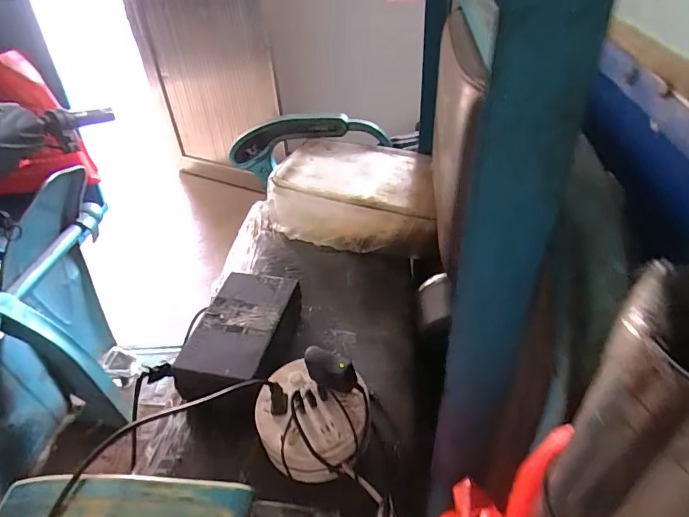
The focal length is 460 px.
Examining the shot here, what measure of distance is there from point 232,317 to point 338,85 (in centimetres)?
50.6

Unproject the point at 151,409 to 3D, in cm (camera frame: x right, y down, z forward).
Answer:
(-45.1, 35.1, 108.3)

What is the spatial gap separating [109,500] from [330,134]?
0.738 meters

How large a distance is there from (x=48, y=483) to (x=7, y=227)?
53.2 cm

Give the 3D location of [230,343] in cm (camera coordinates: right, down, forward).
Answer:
(-14.7, 10.8, 59.6)

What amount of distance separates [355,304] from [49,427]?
2.347 feet

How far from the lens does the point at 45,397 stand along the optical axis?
0.984m

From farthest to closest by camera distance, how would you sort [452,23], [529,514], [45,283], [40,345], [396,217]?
[45,283] > [40,345] > [396,217] > [452,23] > [529,514]

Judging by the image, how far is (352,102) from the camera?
0.964m

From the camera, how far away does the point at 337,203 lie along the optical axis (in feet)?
2.549

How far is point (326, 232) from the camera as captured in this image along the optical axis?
2.625 feet

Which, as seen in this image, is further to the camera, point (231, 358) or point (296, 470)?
point (231, 358)

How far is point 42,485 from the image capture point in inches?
15.79

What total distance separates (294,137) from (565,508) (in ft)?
2.839

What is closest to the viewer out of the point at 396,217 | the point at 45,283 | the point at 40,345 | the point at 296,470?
the point at 296,470

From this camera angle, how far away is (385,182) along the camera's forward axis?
31.89 inches

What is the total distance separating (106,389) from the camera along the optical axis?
3.232 feet

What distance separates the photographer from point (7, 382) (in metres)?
0.913

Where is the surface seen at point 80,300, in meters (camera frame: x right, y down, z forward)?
(-0.645, 0.104, 1.133)

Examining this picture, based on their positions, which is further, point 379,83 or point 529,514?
point 379,83

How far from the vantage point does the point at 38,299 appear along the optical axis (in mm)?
1029

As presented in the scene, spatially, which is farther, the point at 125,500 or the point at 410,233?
the point at 410,233

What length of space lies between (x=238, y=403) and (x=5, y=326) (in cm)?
54.3
